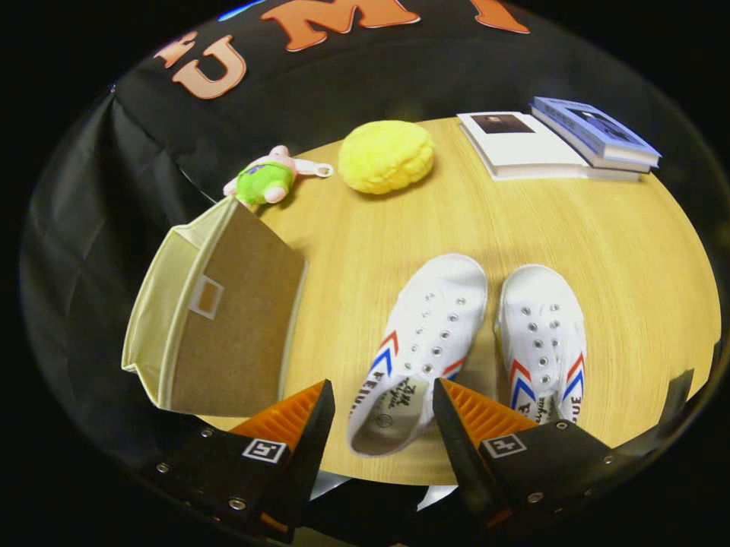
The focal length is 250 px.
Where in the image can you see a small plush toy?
<268, 178>
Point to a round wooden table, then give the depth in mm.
<465, 220>, 312 mm
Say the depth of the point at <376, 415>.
160 mm
